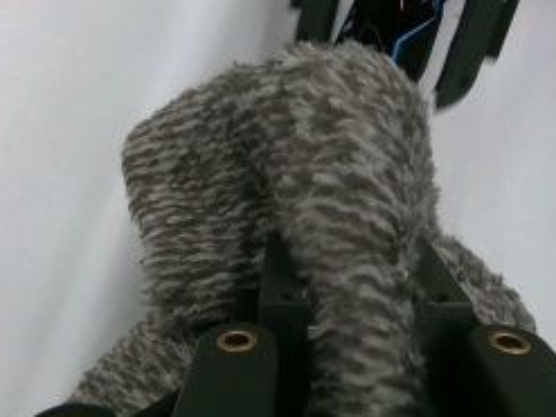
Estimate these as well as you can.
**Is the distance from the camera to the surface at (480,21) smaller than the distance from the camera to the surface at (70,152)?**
Yep.

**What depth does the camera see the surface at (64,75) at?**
8.5 inches, roughly.

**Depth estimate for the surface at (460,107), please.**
I'd say 8.5 inches.

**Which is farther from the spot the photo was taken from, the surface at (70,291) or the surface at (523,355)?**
I'd go with the surface at (70,291).

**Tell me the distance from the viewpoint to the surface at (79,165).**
It's roughly 7.7 inches from the lens.

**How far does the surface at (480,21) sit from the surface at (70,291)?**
6.3 inches

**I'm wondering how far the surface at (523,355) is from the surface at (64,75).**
My estimate is 8.3 inches.

